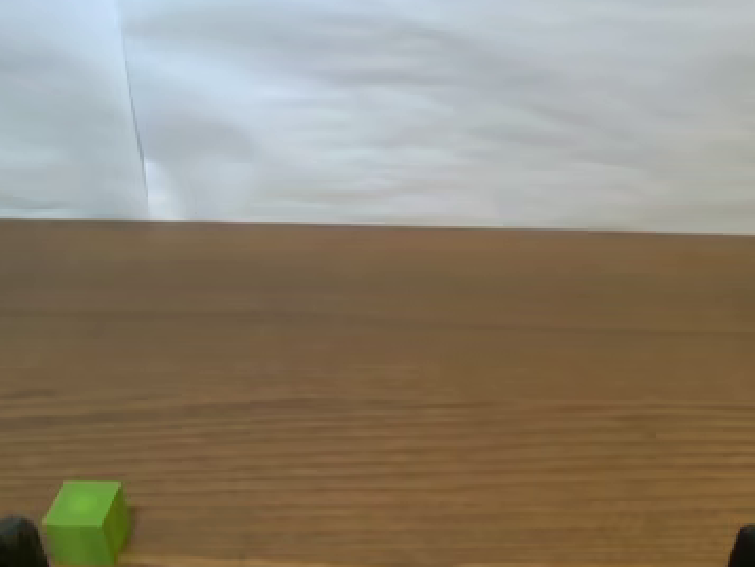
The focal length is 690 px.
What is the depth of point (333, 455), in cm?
37.8
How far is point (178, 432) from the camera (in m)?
0.393
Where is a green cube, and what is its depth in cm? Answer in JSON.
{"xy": [85, 523], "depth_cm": 30.2}
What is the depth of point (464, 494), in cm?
35.6
